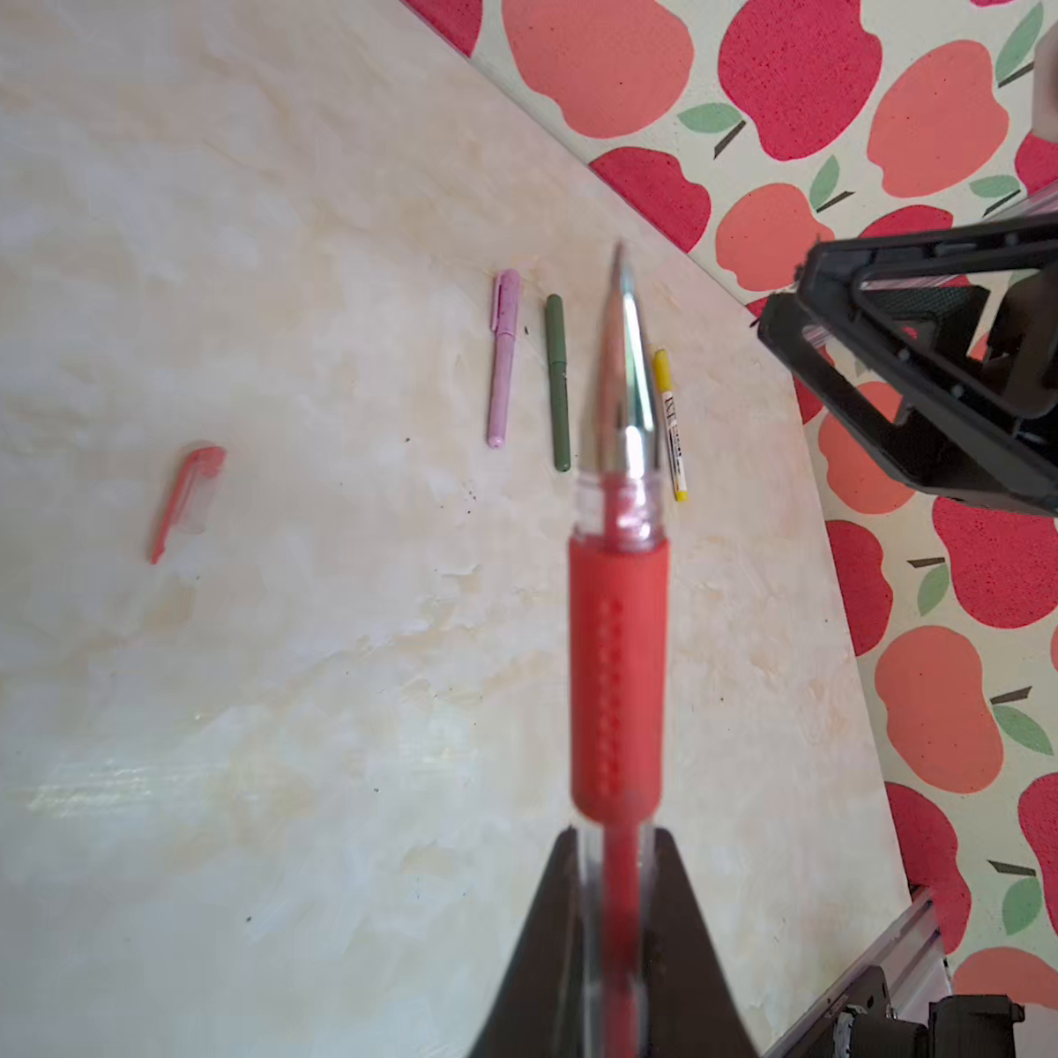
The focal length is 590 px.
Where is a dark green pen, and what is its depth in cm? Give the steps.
Location: (550, 306)
Edge pixels: (551, 294), (564, 471)
Size in pixels = √((564 - 551)² + (471 - 294)²) = 177 px
Actual size ≈ 13.7 cm
Depth = focal length · actual size / size in pixels = 590 · 13.7 / 177 = 45.7 cm
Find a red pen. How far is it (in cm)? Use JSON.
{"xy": [615, 997], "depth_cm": 6.9}
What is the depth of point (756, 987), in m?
0.427
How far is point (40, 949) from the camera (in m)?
0.180
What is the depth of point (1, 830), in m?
0.181
